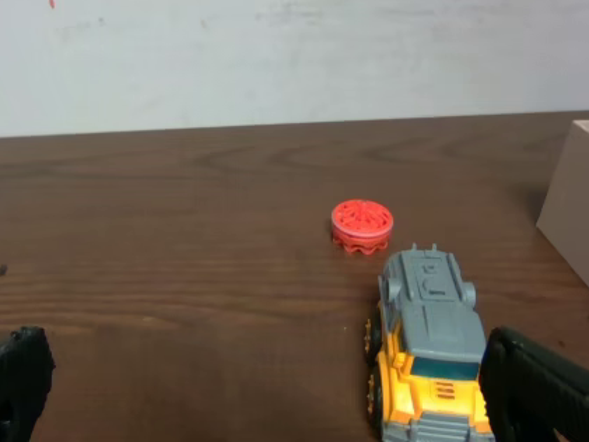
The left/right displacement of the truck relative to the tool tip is 8.3 centimeters to the right.
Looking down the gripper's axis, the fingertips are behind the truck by 10.1 centimeters.
